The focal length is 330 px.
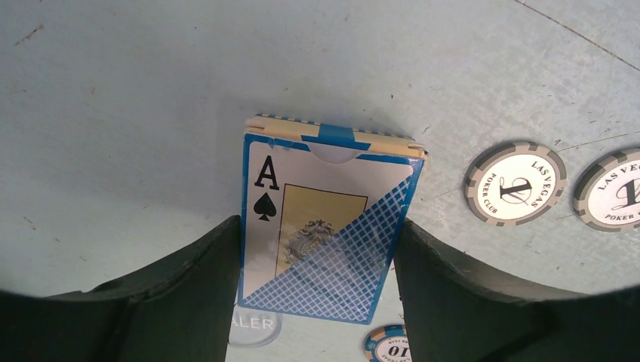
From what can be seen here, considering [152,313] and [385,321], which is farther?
[385,321]

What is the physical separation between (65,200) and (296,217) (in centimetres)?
12.1

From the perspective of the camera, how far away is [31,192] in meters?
0.157

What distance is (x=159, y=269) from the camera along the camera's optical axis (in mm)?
84

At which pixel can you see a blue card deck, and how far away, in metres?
(324, 219), 0.122 metres

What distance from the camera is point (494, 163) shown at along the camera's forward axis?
0.440 ft

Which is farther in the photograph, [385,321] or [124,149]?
[385,321]

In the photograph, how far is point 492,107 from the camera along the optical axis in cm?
12.4

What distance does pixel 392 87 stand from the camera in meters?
0.123

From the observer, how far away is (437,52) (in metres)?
0.117

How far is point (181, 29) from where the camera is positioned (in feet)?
0.388

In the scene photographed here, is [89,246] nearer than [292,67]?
No

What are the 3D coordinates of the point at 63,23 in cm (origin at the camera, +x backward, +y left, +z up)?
(-11.9, 9.6, 5.9)

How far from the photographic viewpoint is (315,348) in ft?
0.653

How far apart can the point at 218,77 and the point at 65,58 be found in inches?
2.38

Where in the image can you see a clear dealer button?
(252, 326)

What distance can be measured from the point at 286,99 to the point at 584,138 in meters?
0.120

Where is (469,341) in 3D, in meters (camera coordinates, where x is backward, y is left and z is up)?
(-0.068, -0.031, -0.034)
